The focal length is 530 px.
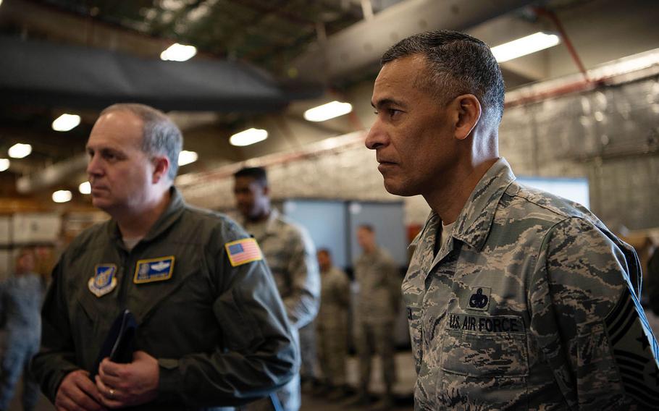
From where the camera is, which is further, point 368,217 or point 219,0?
point 368,217

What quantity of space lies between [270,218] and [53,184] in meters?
12.5

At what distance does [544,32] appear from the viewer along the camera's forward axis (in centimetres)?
581

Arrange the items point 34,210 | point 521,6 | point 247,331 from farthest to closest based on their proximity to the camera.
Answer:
1. point 34,210
2. point 521,6
3. point 247,331

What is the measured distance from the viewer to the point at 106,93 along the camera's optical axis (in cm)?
482

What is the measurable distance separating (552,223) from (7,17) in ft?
21.7

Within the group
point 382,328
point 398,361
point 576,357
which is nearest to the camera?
point 576,357

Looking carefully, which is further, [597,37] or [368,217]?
[368,217]

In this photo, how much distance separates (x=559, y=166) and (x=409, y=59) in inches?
228

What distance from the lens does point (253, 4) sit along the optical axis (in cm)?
621

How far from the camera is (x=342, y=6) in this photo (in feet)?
18.1

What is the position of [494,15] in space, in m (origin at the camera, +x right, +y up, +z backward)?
(1.30, 1.50, -4.15)

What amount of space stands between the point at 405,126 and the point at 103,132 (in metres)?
0.98

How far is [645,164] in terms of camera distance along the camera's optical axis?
18.0ft

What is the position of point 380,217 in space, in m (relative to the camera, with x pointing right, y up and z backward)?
(0.81, -0.19, -8.33)

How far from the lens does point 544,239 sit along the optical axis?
889mm

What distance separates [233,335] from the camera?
148cm

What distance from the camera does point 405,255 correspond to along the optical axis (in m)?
8.48

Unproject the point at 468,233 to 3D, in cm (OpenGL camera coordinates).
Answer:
(27, -5, -101)

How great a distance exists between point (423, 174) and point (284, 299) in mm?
2088

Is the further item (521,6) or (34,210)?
(34,210)

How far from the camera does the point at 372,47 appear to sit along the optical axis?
5156 millimetres

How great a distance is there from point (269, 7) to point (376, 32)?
1.89 metres
